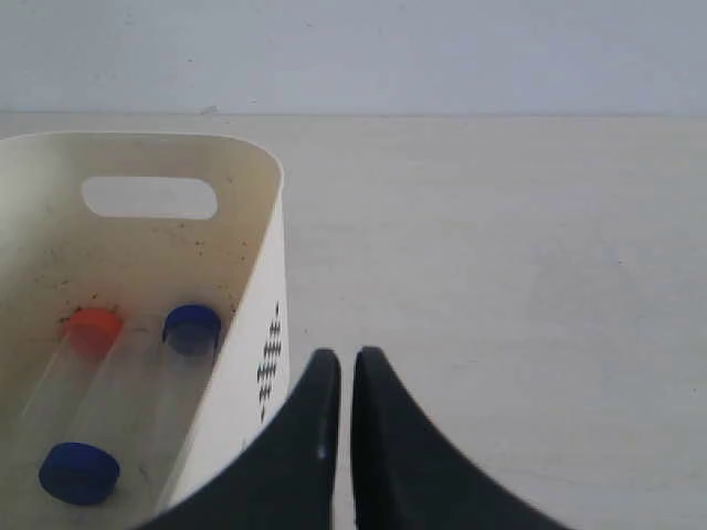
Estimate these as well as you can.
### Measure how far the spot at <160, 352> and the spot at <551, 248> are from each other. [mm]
301 millimetres.

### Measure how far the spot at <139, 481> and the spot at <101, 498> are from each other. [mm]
18 millimetres.

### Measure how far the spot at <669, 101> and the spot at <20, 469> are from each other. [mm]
677 millimetres.

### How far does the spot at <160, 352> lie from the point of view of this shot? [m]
0.342 metres.

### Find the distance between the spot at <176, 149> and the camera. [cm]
30.0 centimetres.

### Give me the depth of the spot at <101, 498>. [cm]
26.7 centimetres.

